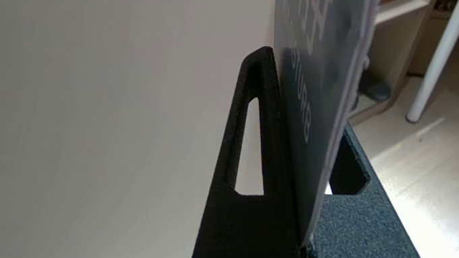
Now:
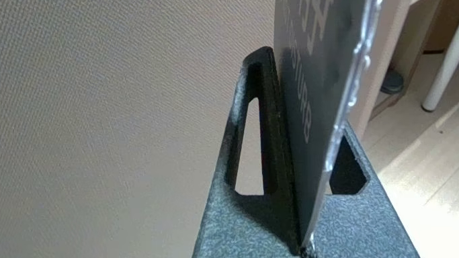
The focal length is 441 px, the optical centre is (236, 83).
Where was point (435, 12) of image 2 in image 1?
[419, 30]
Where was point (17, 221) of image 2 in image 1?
[108, 22]
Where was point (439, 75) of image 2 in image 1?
[420, 90]
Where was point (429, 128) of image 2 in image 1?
[409, 136]
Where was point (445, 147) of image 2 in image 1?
[422, 152]
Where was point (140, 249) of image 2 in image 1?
[163, 88]
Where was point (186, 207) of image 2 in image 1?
[195, 66]
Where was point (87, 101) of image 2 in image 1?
out of view
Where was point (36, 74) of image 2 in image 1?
out of view
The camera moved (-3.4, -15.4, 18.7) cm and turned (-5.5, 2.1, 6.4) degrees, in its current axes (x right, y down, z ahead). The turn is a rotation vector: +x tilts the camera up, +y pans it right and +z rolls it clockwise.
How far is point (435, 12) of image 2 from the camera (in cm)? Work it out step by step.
Same point in image 1: (419, 30)
Lens distortion: small
With the camera's turn undone = (419, 30) rotated by (5.5, -2.1, -6.4) degrees = (394, -32)
Disparity in y = -32 - 12 = -44 px
Pixels from centre = -32 - 83 = -115 px
Depth = (focal length × move down - pixels from centre × move ahead) / disparity = (441 × (-15.4) - (-115) × 18.7) / (-44) = (-6791.4 - (-2150.5)) / (-44) = -4640.9 / (-44) = 105.5 cm
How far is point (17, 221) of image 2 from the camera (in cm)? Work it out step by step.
Same point in image 1: (108, 22)
Lens distortion: small
With the camera's turn undone = (108, 22) rotated by (5.5, -2.1, -6.4) degrees = (79, -7)
Disparity in y = -7 - 221 = -228 px
Pixels from centre = -7 - 83 = -90 px
Depth = (focal length × move down - pixels from centre × move ahead) / disparity = (441 × (-15.4) - (-90) × 18.7) / (-228) = (-6791.4 - (-1683)) / (-228) = -5108.4 / (-228) = 22.4 cm
